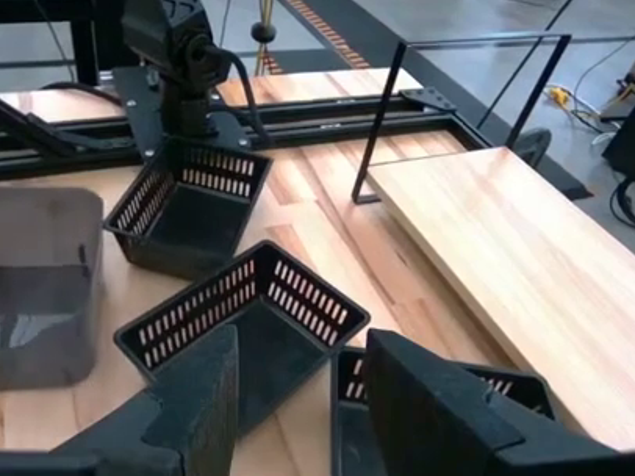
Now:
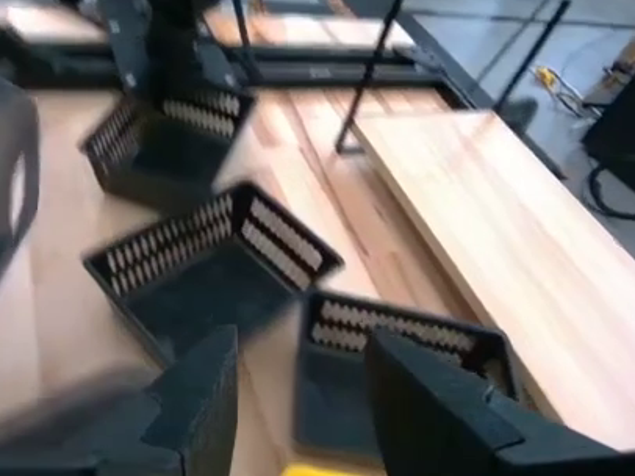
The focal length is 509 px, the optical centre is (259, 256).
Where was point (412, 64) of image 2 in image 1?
[421, 108]
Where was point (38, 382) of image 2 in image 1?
hidden
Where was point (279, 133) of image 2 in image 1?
[295, 190]
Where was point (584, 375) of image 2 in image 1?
[632, 413]
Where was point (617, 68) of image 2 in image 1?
[630, 80]
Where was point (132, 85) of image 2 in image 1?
[150, 157]
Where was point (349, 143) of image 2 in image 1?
[365, 192]
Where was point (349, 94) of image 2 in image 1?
[361, 143]
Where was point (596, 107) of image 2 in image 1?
[615, 120]
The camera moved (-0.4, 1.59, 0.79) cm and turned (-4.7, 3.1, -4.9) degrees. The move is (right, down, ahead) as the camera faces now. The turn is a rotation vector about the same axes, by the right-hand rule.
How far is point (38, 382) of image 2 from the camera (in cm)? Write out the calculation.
Same point in image 1: hidden, so can't triangulate
Depth by eye: about 33.6 cm
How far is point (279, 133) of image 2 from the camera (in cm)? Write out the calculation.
Same point in image 1: (295, 190)
Lens distortion: small
Without the rotation = (295, 190) rotated by (4.7, -3.1, 4.9) degrees = (275, 149)
Shift in y = 149 - 133 = 16 px
Pixels from centre = 149 - 256 = -107 px
Depth = (focal length * move down - pixels from centre * move ahead) / shift = (509 * 1.59 - (-107) * 0.79) / 16 = (809.31 - (-84.53)) / 16 = 893.84 / 16 = 55.9 cm
